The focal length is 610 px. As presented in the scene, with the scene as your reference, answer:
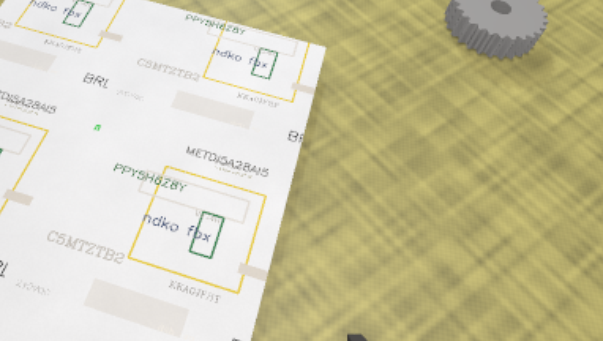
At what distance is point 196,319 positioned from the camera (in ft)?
0.650

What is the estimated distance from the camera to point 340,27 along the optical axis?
0.304 meters

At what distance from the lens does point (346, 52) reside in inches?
11.61

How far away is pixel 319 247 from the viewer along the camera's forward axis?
234 mm

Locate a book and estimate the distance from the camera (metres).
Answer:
(49, 264), 0.196 metres

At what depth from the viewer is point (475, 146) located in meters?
0.278

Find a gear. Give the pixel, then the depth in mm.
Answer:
[496, 18], 309 mm

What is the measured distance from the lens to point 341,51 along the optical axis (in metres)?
0.295

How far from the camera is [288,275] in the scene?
8.85 inches

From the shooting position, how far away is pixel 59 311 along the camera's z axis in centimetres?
18.9
